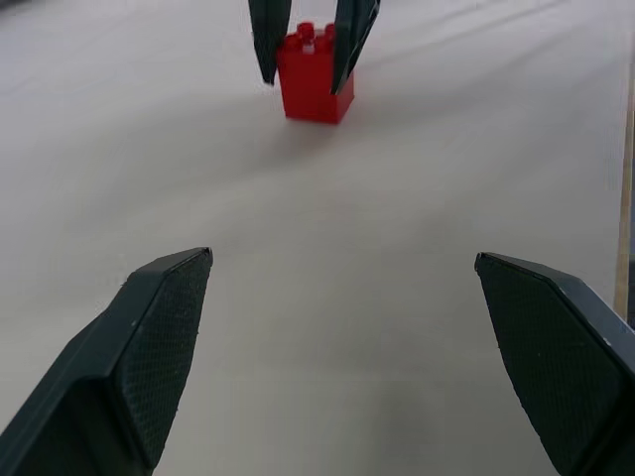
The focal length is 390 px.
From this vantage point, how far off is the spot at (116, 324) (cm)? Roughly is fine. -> 6 cm.
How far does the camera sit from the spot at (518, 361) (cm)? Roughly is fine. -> 8 cm.
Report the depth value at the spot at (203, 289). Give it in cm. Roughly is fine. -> 10 cm.
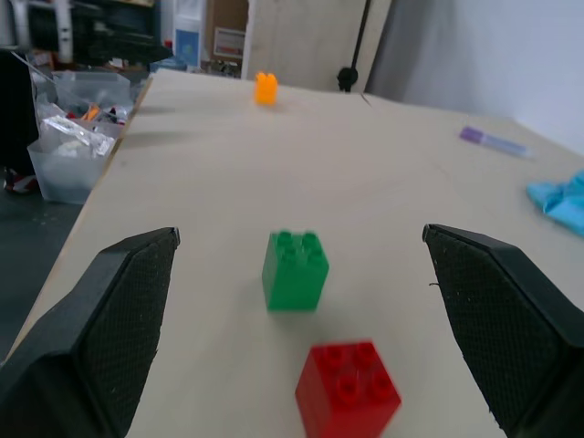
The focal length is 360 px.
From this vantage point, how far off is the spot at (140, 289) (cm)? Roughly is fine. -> 7 cm.
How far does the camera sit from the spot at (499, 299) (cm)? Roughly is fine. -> 7 cm.
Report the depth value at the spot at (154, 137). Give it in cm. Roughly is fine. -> 40 cm.
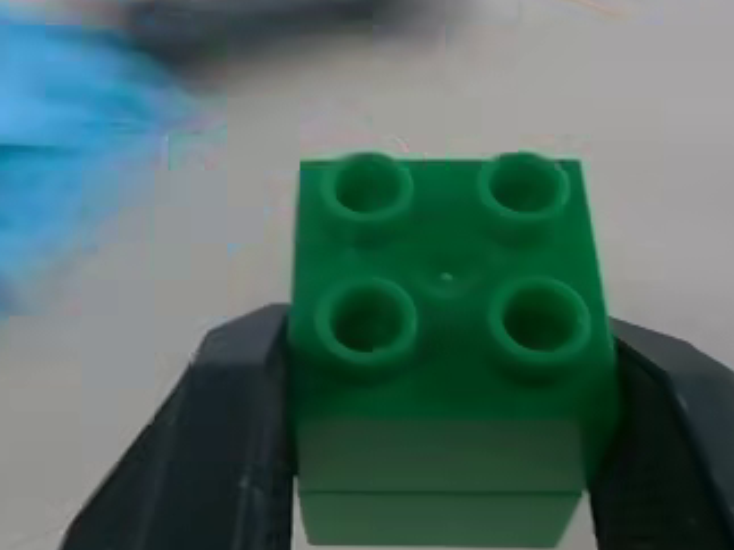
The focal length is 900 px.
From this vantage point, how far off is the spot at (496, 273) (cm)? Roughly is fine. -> 9 cm.
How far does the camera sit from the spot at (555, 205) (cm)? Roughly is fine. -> 9 cm.
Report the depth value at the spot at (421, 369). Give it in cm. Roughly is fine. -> 9 cm.
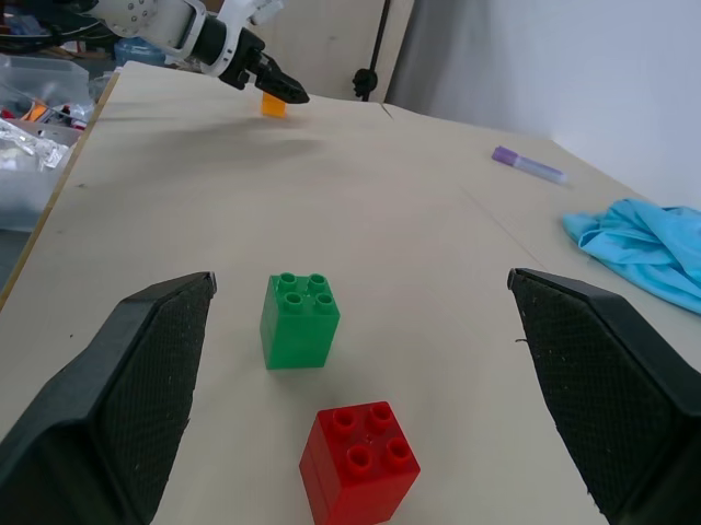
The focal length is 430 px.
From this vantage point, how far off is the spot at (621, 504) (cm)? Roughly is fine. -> 7 cm.
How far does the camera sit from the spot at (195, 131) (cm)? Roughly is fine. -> 46 cm.
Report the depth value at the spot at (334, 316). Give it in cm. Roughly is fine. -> 21 cm.
